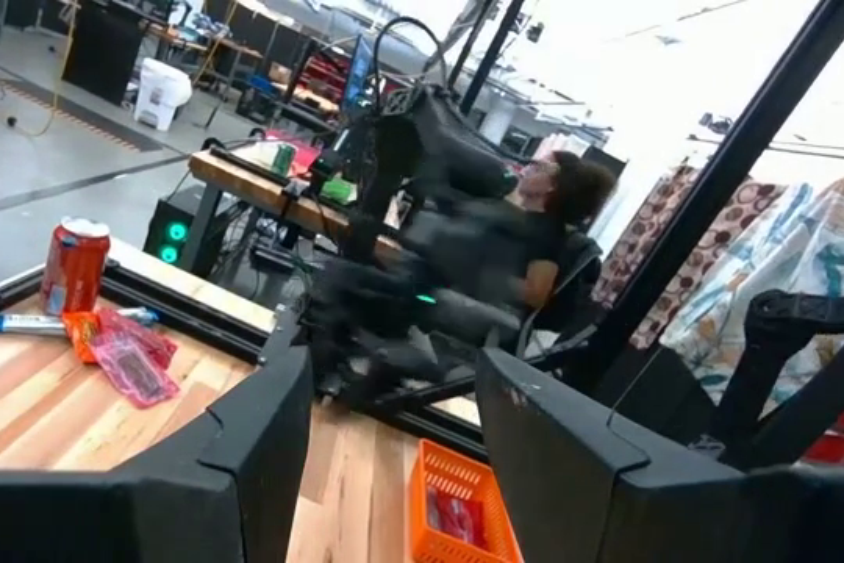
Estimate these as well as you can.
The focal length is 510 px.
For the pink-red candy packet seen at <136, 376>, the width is 57 millimetres.
